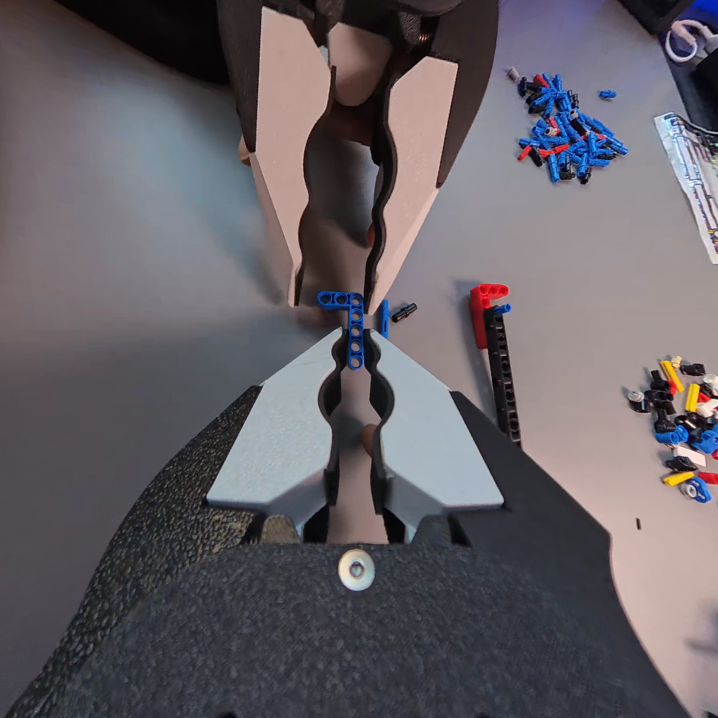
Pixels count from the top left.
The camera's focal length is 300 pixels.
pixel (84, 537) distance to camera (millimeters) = 117
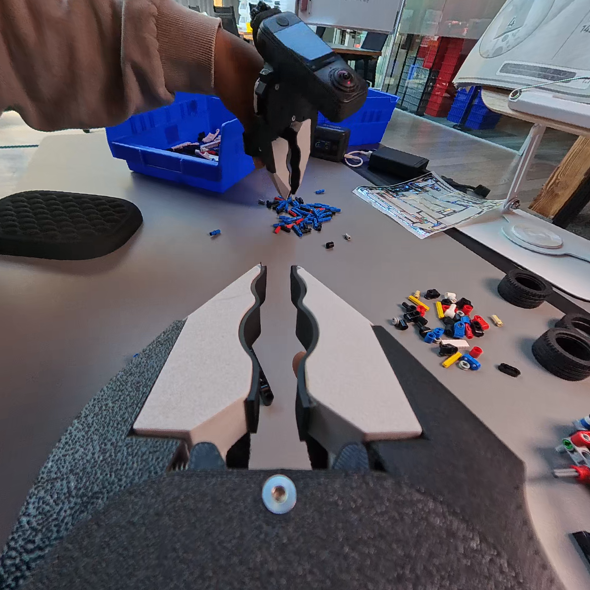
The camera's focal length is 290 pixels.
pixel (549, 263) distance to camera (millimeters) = 391
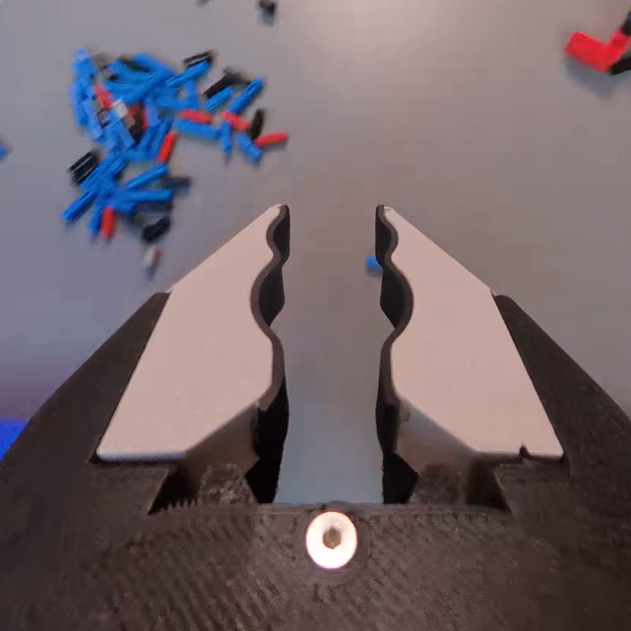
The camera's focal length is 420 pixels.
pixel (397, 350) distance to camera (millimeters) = 82
